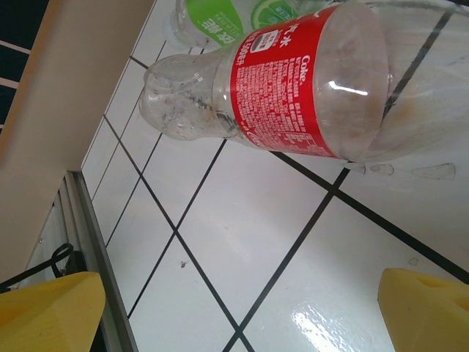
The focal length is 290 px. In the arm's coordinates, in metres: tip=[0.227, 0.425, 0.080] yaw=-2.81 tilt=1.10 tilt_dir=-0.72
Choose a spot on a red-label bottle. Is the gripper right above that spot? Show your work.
Red-label bottle: pixel (293, 88)
Where the gripper would land: (338, 291)
Offset right in the picture ≈ 0.027 m (measured in the arm's xy plane; from this camera angle, the point appears left of the landing spot)
Offset up in the picture ≈ 0.065 m
Picture right, in the arm's axes = (cos(yaw), sin(yaw)) = (cos(-2.81), sin(-2.81)) = (-0.946, -0.326)
Picture up, in the arm's axes = (-sin(yaw), cos(yaw)) = (0.326, -0.946)
Move = offset right × picture right + offset up × picture up = 0.027 × (-0.946, -0.326) + 0.065 × (0.326, -0.946) = (-0.004, -0.070) m
Goal = tip + move = (0.227, 0.425) + (-0.004, -0.070) = (0.223, 0.355) m
Distance to move = √((-0.004)² + (-0.070)²) = 0.070 m
Lined up (within 0.02 m)? 0.070 ≥ 0.02, so no
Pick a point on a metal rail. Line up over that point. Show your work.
Metal rail: pixel (89, 242)
Where the gripper would land: (338, 291)
Offset right in the picture ≈ -0.330 m
Offset up in the picture ≈ 0.076 m
Picture right, in the arm's axes = (cos(yaw), sin(yaw)) = (cos(-2.81), sin(-2.81)) = (-0.946, -0.326)
Picture up, in the arm's axes = (-sin(yaw), cos(yaw)) = (0.326, -0.946)
Move = offset right × picture right + offset up × picture up = -0.330 × (-0.946, -0.326) + 0.076 × (0.326, -0.946) = (0.337, 0.036) m
Goal = tip + move = (0.227, 0.425) + (0.337, 0.036) = (0.564, 0.461) m
Distance to move = √(0.337² + 0.036²) = 0.339 m
Already lined up (within 0.02 m)? 0.339 ≥ 0.02, so no
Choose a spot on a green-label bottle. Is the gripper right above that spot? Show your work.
Green-label bottle: pixel (220, 18)
Where the gripper would land: (338, 291)
Offset right in the picture ≈ -0.027 m
Offset up in the picture ≈ 0.167 m
Picture right, in the arm's axes = (cos(yaw), sin(yaw)) = (cos(-2.81), sin(-2.81)) = (-0.946, -0.326)
Picture up, in the arm's axes = (-sin(yaw), cos(yaw)) = (0.326, -0.946)
Move = offset right × picture right + offset up × picture up = -0.027 × (-0.946, -0.326) + 0.167 × (0.326, -0.946) = (0.080, -0.149) m
Goal = tip + move = (0.227, 0.425) + (0.080, -0.149) = (0.307, 0.276) m
Distance to move = √(0.080² + (-0.149)²) = 0.169 m
Lined up (within 0.02 m)? 0.169 ≥ 0.02, so no
